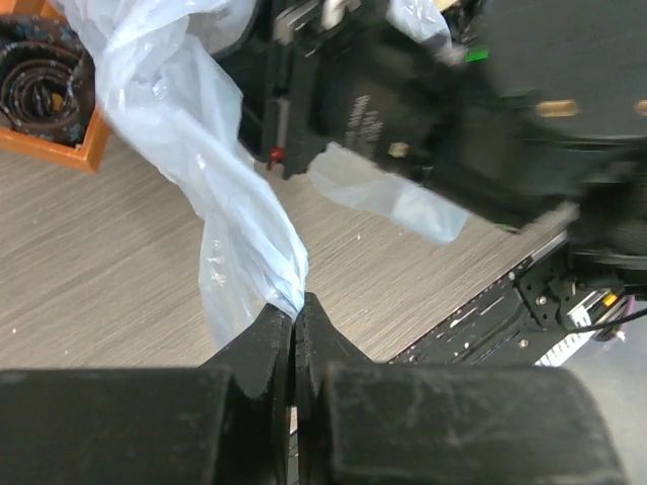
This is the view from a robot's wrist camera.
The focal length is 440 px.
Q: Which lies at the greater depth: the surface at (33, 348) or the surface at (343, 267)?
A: The surface at (343, 267)
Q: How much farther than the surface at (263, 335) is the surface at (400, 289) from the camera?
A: 38.1 cm
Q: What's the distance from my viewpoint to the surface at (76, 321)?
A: 37.3 cm
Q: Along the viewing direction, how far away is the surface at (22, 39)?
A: 33.0 cm
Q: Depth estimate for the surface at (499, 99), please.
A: 12.2 cm
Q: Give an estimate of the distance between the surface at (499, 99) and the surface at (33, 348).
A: 40.3 cm
